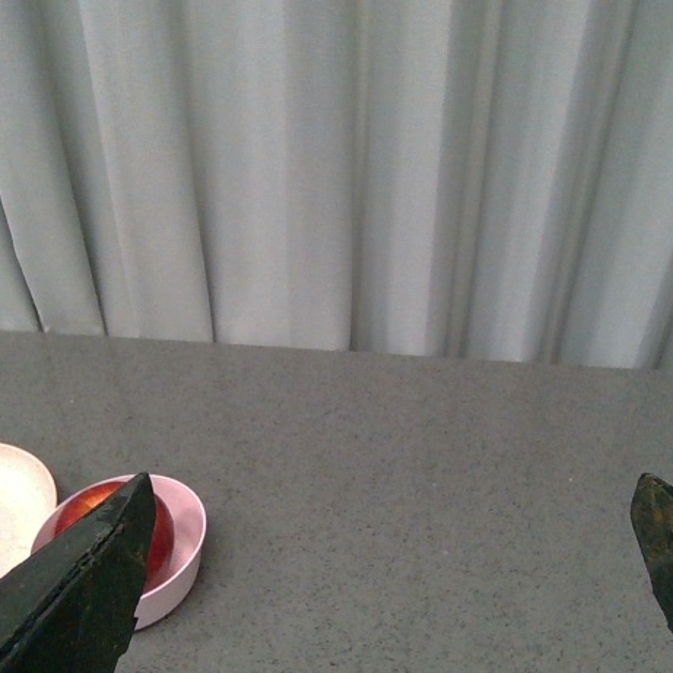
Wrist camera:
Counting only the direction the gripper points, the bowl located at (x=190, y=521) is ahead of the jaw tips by 23 cm.
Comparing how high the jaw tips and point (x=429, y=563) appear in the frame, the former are higher.
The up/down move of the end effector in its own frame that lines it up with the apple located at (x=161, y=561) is 25 cm down.
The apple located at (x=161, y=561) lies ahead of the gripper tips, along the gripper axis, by 20 cm.
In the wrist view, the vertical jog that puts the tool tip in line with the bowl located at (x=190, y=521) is 25 cm down.
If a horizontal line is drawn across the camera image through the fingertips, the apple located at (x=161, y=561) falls below it.
